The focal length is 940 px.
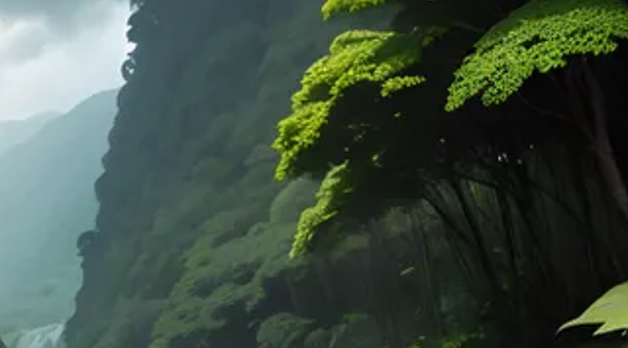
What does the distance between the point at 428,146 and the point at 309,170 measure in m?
1.88

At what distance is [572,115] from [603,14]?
114 inches

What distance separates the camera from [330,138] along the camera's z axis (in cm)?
1389

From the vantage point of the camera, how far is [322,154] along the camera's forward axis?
14.2m

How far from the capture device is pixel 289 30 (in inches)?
2548

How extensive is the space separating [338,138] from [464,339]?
14.1 ft

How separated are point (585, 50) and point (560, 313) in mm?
7117

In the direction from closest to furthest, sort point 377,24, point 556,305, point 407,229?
point 556,305 → point 407,229 → point 377,24

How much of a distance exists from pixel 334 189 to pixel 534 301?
3854mm

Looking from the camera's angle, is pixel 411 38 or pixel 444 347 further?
pixel 444 347

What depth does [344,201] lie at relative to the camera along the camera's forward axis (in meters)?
17.3

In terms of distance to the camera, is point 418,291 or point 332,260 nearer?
point 418,291

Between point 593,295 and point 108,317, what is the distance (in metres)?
64.2

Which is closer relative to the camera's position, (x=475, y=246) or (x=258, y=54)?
(x=475, y=246)

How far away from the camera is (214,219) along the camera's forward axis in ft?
187

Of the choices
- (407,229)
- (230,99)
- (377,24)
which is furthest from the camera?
(230,99)

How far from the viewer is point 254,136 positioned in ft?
200

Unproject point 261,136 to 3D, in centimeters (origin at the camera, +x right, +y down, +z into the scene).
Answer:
(-336, -239, 6000)

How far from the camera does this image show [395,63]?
1179cm

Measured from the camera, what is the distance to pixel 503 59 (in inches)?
403

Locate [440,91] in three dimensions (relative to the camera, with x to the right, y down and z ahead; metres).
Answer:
(1.73, -1.14, 13.36)

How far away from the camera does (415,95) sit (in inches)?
523

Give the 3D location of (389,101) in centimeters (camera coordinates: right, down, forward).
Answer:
(103, -101, 1332)
